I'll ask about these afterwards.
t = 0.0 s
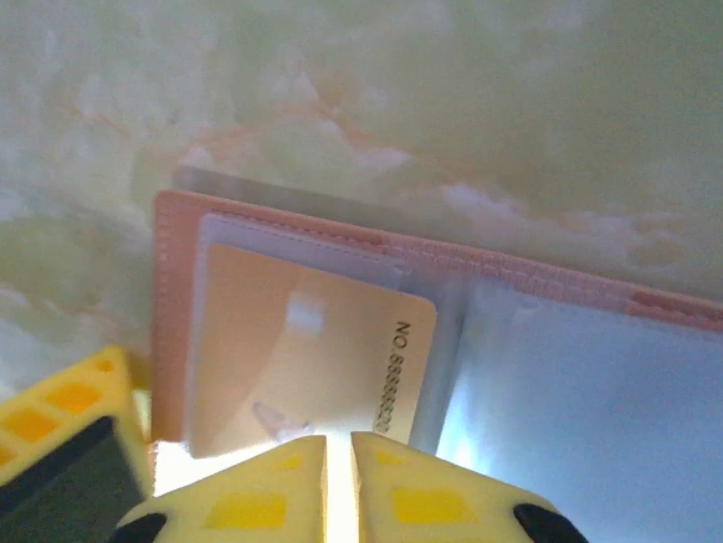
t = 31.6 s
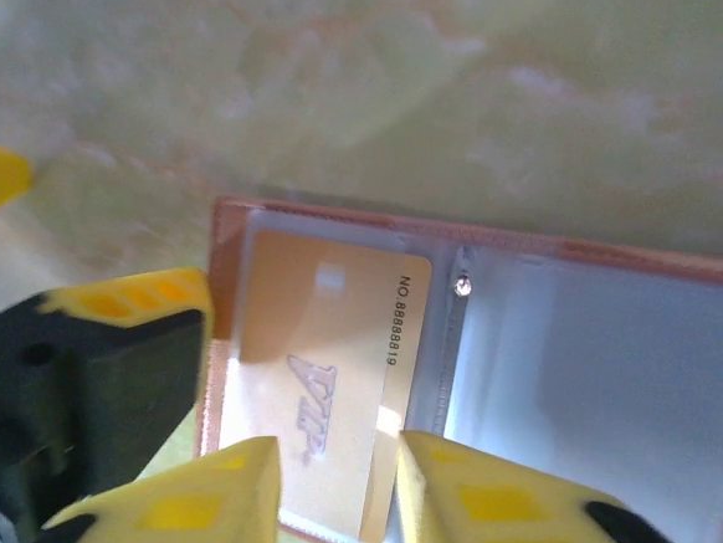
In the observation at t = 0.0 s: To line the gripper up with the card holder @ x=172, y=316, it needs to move 1.7 inches to the left.
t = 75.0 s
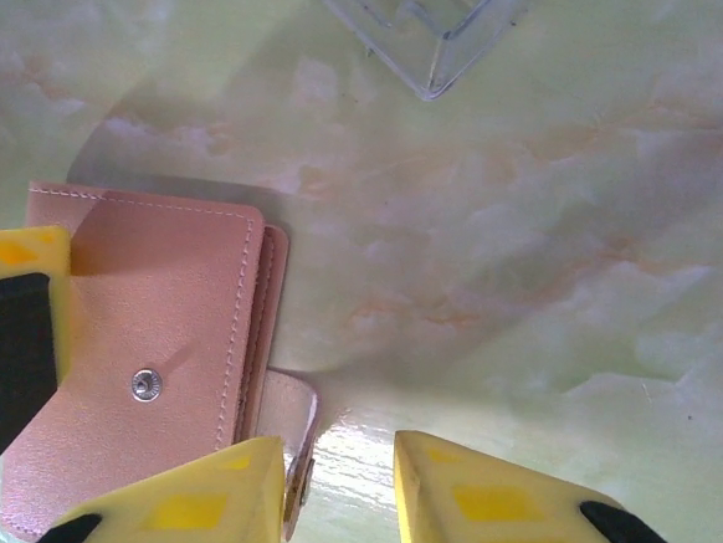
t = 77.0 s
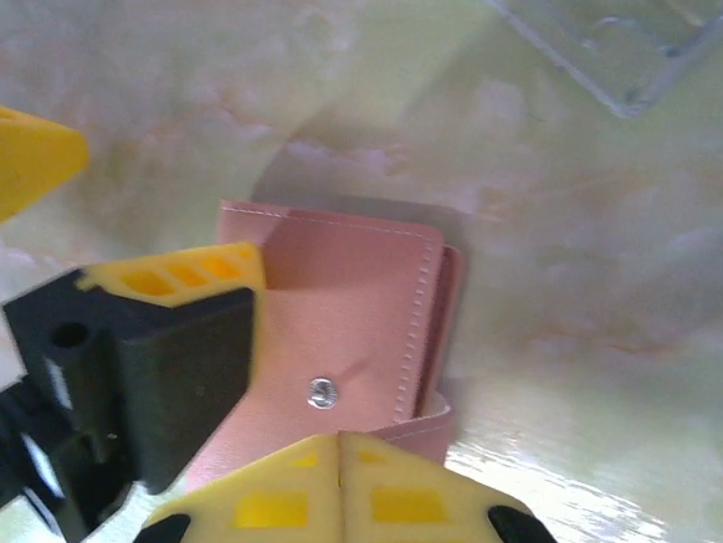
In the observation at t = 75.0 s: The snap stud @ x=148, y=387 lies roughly 2.8 inches from the fingertips.
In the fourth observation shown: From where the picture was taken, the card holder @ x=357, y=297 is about 5.4 inches away.
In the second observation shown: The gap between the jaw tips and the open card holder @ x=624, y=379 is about 2.9 inches.
